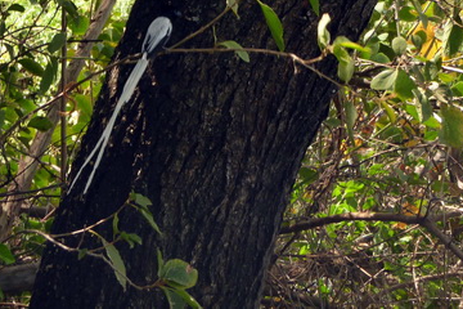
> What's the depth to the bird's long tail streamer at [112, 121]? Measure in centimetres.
205.7 cm from the camera.
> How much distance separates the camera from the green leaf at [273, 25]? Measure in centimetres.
Roughly 192.3 cm.
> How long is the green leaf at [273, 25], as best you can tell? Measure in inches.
It's about 3.1 in long.
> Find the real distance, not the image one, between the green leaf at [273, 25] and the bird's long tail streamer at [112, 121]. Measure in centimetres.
Close to 31.4 cm.
